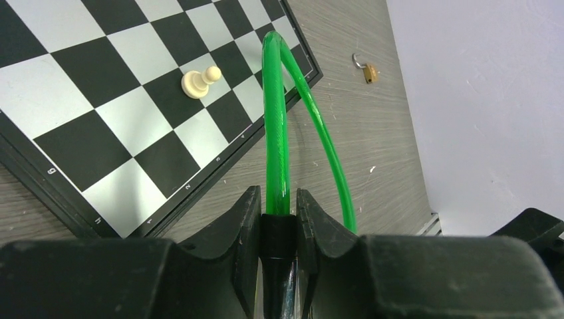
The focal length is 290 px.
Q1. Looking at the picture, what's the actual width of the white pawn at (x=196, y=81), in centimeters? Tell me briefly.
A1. In reality, the white pawn at (x=196, y=81) is 1.8 cm wide.

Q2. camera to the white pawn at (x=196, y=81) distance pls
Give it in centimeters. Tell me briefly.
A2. Seen from the camera, the white pawn at (x=196, y=81) lies at a depth of 21.1 cm.

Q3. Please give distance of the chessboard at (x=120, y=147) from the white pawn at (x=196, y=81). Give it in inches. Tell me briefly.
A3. The distance separating the chessboard at (x=120, y=147) and the white pawn at (x=196, y=81) is roughly 2.8 in.

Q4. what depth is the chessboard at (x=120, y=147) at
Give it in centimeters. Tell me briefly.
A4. The depth of the chessboard at (x=120, y=147) is 17.6 cm.

